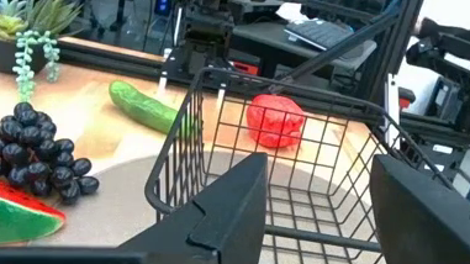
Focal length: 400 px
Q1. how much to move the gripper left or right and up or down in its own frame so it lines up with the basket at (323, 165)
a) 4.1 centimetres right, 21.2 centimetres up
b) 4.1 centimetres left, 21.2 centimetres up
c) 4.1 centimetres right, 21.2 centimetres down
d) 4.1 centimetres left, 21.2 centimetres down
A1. c) 4.1 centimetres right, 21.2 centimetres down

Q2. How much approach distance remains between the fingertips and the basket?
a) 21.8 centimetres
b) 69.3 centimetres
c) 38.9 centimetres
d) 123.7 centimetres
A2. c) 38.9 centimetres

